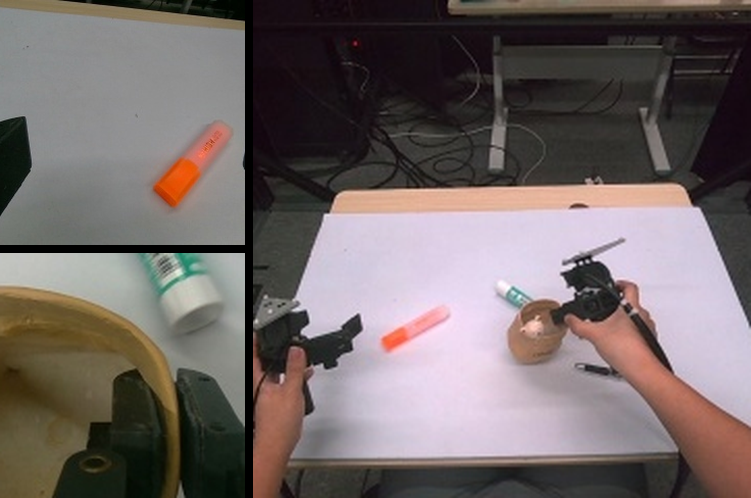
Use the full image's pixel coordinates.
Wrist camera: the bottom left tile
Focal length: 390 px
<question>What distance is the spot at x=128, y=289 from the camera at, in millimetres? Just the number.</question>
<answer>194</answer>
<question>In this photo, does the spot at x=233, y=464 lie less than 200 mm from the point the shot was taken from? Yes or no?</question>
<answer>yes</answer>
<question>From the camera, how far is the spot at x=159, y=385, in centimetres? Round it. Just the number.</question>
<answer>9</answer>
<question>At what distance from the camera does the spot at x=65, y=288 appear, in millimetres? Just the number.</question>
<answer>204</answer>
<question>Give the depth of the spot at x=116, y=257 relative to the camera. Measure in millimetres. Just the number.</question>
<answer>200</answer>
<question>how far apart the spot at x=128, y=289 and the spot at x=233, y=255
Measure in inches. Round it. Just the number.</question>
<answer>2</answer>
